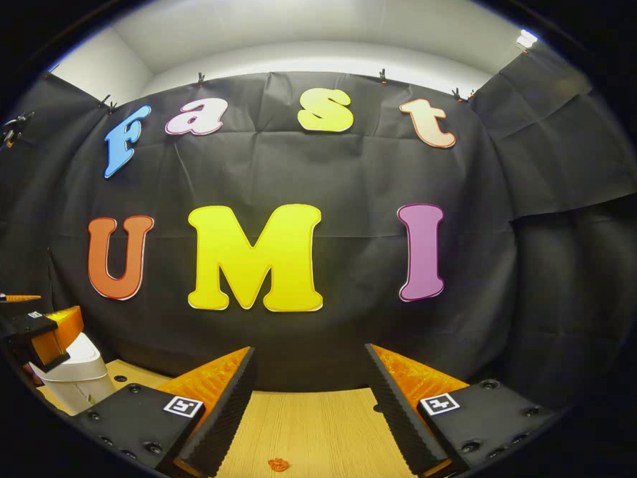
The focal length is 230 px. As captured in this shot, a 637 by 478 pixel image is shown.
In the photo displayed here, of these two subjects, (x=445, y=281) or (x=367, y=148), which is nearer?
(x=445, y=281)

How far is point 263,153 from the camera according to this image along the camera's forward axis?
619 mm

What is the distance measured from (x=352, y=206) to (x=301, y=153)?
237 millimetres

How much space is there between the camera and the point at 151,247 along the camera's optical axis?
0.512 meters

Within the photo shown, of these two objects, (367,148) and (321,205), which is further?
(367,148)

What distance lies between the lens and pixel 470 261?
0.614 m

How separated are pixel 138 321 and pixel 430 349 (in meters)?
0.901

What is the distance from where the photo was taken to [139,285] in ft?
1.593

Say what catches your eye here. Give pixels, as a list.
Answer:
- bin (76, 384)
- small orange crumpled paper (278, 464)

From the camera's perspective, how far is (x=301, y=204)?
580mm

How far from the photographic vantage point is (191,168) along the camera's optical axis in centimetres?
57.7

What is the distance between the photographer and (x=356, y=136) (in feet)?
2.245

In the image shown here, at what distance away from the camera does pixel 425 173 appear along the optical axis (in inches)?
26.14

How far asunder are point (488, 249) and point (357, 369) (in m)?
0.615

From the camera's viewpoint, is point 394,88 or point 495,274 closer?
point 495,274

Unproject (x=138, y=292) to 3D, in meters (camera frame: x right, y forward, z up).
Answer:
(-0.507, 0.483, -0.167)

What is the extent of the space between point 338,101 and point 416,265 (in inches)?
27.71

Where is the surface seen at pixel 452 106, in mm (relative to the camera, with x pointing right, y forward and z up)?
(658, 795, 738)
